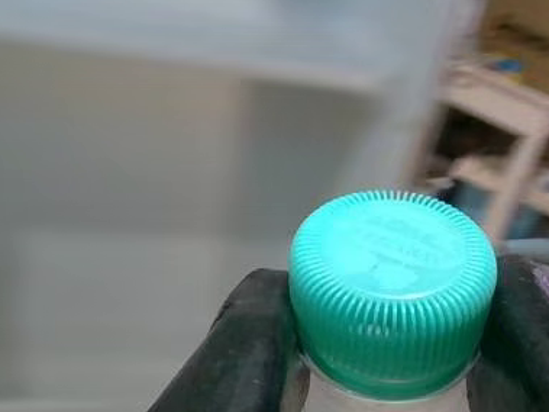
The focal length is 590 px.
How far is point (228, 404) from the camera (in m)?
0.063
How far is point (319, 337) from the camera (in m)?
0.081
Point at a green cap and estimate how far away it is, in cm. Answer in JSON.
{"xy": [393, 269], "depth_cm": 8.1}
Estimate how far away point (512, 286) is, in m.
0.083
